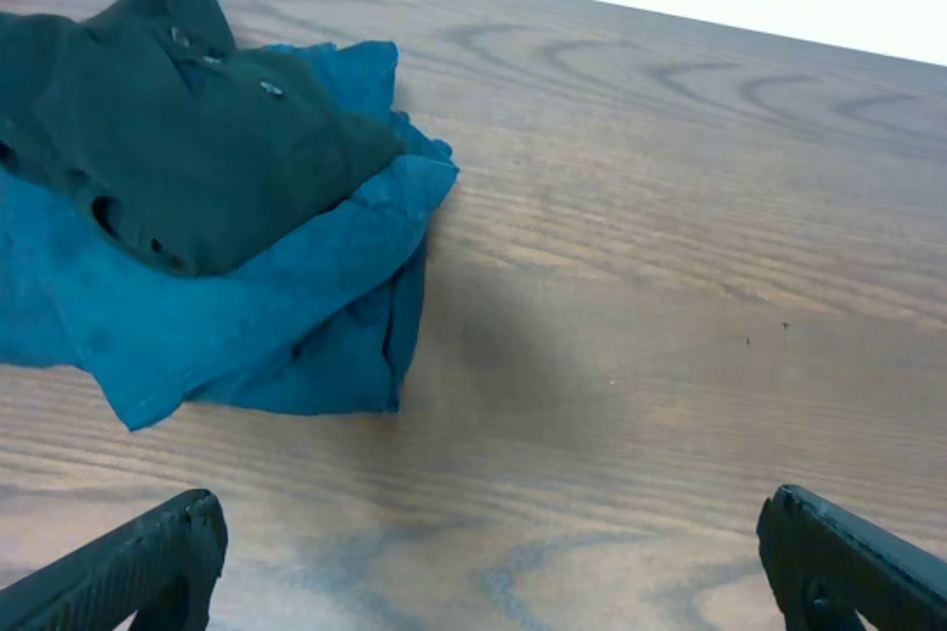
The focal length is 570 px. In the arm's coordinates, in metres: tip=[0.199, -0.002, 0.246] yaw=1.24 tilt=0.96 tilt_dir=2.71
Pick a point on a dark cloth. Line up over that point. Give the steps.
Dark cloth: pixel (185, 130)
Going straight down, the gripper lands at: (421, 592)
Offset right in the image ≈ -0.136 m
Offset up in the image ≈ 0.195 m
Image right, in the arm's axes = (cos(yaw), sin(yaw)) = (cos(1.24), sin(1.24)) = (0.325, 0.946)
Image up, in the arm's axes = (-sin(yaw), cos(yaw)) = (-0.946, 0.325)
Move = offset right × image right + offset up × image up = -0.136 × (0.325, 0.946) + 0.195 × (-0.946, 0.325) = (-0.229, -0.065) m
Goal = tip + move = (0.199, -0.002) + (-0.229, -0.065) = (-0.030, -0.067) m
Length of the move = √((-0.229)² + (-0.065)²) = 0.238 m
Already lined up (within 0.02 m)? 0.238 ≥ 0.02, so no
